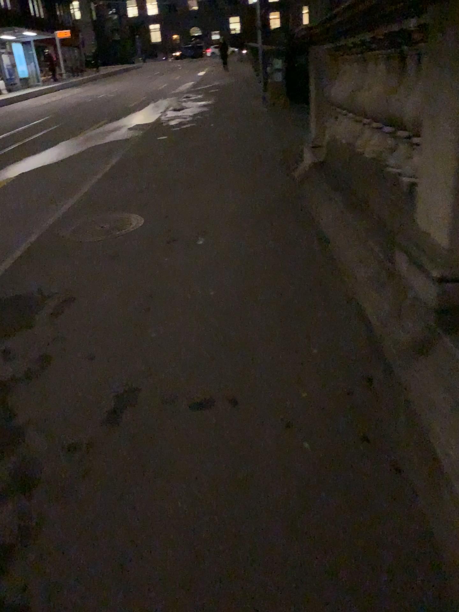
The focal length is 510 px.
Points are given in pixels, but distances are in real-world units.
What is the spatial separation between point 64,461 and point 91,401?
1.13 feet

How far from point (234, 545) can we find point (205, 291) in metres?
1.79

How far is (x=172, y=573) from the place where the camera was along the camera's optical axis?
143cm

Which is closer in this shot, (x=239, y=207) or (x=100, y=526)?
(x=100, y=526)

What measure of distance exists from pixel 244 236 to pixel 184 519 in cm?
255

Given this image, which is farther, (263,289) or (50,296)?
(50,296)

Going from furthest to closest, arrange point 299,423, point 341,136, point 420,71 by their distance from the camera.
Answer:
1. point 341,136
2. point 299,423
3. point 420,71

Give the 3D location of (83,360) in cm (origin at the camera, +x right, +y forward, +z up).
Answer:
(-72, 253, -31)

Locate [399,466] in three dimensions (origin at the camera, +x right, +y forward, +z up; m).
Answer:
(0.57, 1.69, -0.56)

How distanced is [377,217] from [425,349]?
1097 mm

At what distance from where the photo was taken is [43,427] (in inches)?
82.8

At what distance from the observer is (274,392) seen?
83.4 inches

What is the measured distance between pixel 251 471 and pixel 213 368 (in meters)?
0.67

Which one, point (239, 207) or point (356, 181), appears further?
point (239, 207)

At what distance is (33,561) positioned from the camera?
1.53m

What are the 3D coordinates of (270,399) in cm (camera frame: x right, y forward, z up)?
(17, 208, -41)

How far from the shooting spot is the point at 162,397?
2184 mm

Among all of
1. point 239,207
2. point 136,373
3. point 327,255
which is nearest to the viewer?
point 136,373

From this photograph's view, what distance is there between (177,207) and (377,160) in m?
2.42

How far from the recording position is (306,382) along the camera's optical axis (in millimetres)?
2148

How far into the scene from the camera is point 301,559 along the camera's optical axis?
1424 mm

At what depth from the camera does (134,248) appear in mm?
3908

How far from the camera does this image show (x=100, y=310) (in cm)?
300
